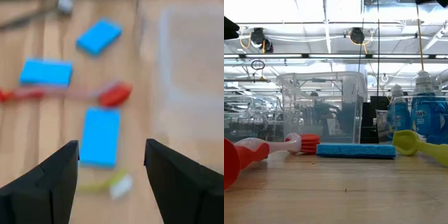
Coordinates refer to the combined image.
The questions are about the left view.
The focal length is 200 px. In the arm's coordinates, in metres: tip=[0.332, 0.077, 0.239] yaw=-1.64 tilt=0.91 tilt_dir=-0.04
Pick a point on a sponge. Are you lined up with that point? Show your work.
Sponge: at (99, 135)
Spot straight below the gripper: (102, 204)
Gap right in the image ≈ -0.002 m
Gap up in the image ≈ 0.111 m
Image right, in the arm's axes = (cos(yaw), sin(yaw)) = (cos(-1.64), sin(-1.64)) = (-0.069, -0.998)
Image up, in the arm's axes = (-sin(yaw), cos(yaw)) = (0.998, -0.069)
Move = gap right × image right + gap up × image up = -0.002 × (-0.069, -0.998) + 0.111 × (0.998, -0.069) = (0.111, -0.006) m
New position = tip + move = (0.332, 0.077) + (0.111, -0.006) = (0.443, 0.071) m
Length of the move = √(0.111² + (-0.006)²) = 0.111 m
Lined up (within 0.02 m)? 0.111 ≥ 0.02, so no
